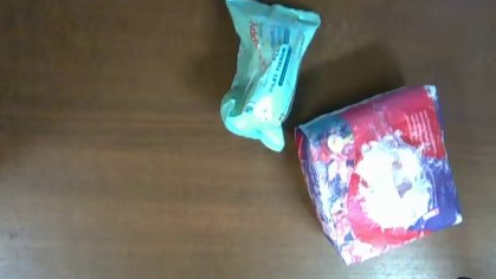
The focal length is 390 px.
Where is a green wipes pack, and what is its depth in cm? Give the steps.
Position in the image: (275, 28)
Opposite edges: (244, 136), (274, 5)
Apparent size = √((274 − 244)² + (136 − 5)²) = 134 px
True size ≈ 11.4 cm
Distance = focal length × true size ÷ apparent size = 390 × 11.4 ÷ 134 = 33.2 cm
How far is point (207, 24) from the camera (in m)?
0.343
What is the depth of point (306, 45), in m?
0.331
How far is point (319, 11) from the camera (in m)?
0.354
